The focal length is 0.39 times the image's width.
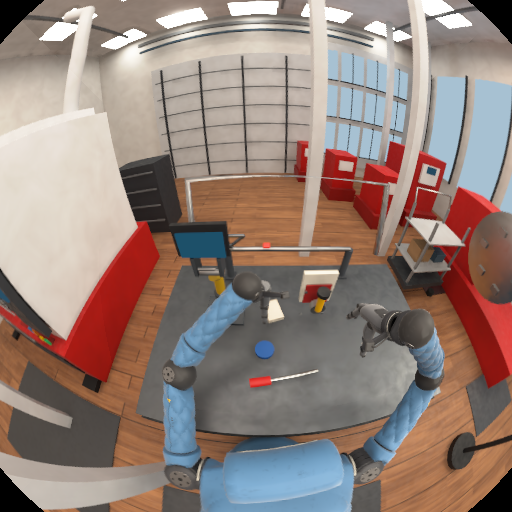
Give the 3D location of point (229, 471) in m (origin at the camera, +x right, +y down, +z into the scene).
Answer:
(-0.043, 0.351, 0.187)

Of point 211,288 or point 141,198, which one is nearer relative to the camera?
point 211,288

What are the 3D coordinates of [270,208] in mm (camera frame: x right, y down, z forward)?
(247, -808, 3336)

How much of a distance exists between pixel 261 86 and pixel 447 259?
4.88m

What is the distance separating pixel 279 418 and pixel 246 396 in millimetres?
134

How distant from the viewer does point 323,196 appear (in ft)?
12.28

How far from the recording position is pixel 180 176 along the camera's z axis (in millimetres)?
4988

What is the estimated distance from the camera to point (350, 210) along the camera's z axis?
10.823 ft

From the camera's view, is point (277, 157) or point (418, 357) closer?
point (418, 357)

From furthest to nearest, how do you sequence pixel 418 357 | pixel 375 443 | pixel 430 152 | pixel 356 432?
pixel 430 152, pixel 356 432, pixel 375 443, pixel 418 357

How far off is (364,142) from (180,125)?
15.682ft

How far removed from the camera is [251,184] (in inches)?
167.89

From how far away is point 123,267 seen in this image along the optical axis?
1661 mm

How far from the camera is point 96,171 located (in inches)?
48.43

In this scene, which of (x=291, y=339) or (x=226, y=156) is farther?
(x=226, y=156)

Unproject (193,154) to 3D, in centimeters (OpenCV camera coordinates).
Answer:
(-163.1, -264.9, 459.2)

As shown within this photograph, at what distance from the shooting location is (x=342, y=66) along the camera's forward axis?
289.9 cm

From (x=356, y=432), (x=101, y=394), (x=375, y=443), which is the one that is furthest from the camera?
(x=101, y=394)

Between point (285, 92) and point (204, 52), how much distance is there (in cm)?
228.1

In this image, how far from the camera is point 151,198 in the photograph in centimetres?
250.1

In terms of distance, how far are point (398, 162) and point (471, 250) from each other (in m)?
2.59

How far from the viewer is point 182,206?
11.675 feet

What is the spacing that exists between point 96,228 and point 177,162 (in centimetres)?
415.8
